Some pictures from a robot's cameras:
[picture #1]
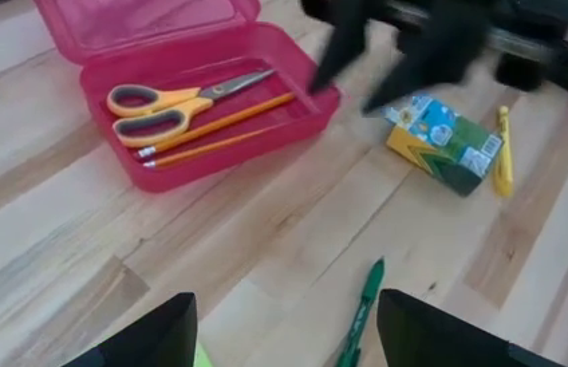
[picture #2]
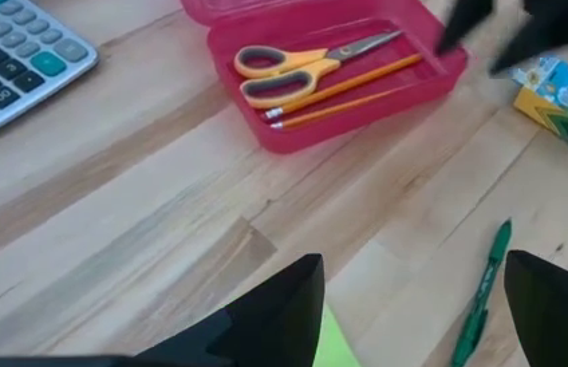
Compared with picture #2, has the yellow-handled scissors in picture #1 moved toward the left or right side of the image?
left
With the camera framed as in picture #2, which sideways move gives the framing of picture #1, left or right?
right
